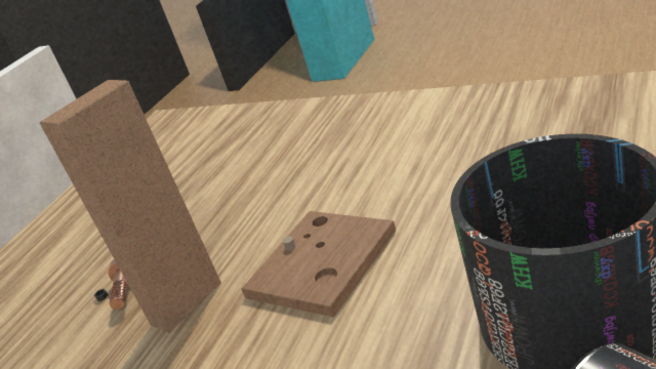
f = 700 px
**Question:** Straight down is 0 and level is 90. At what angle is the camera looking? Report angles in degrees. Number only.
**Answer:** 60

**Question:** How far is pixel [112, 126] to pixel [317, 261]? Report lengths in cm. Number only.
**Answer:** 17.8

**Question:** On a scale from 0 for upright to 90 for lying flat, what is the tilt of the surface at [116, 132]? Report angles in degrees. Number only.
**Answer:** 0

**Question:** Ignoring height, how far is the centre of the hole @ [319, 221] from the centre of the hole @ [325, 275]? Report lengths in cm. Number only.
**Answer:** 7.2

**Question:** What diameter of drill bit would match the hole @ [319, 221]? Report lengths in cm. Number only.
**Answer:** 1.4

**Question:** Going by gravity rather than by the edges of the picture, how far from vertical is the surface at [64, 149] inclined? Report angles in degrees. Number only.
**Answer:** 0

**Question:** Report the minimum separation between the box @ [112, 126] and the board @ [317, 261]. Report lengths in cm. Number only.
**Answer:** 3.2

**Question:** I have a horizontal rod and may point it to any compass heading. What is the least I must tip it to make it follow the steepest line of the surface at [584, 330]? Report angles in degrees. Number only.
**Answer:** 89

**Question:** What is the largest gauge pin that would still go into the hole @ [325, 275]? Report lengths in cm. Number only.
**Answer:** 1.7

